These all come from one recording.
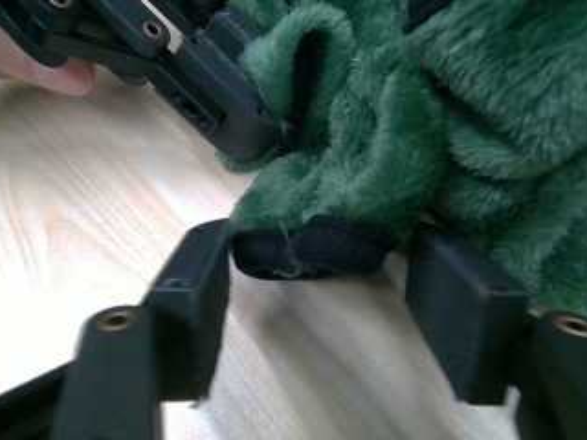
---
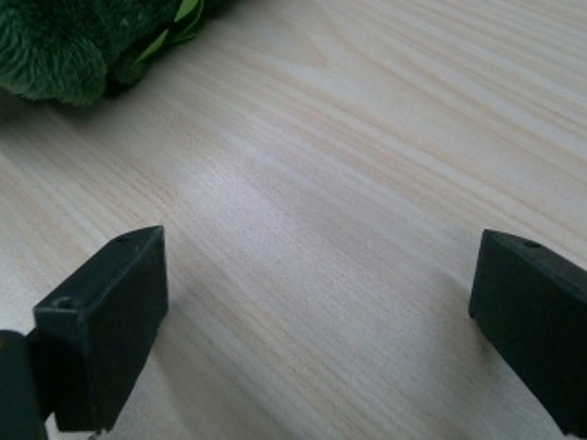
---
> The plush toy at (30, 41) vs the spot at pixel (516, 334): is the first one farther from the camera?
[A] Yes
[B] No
[A]
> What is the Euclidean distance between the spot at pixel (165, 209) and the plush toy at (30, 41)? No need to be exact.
2 inches
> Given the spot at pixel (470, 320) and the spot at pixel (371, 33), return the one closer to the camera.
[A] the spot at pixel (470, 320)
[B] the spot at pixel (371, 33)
[A]
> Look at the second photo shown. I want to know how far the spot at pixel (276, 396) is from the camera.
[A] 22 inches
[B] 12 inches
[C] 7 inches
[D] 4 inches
[D]
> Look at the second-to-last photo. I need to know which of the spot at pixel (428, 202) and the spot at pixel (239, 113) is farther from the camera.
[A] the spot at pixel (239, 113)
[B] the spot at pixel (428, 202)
[A]
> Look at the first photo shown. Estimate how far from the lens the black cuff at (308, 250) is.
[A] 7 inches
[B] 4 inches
[B]
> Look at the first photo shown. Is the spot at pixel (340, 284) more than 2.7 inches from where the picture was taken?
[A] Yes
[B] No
[A]
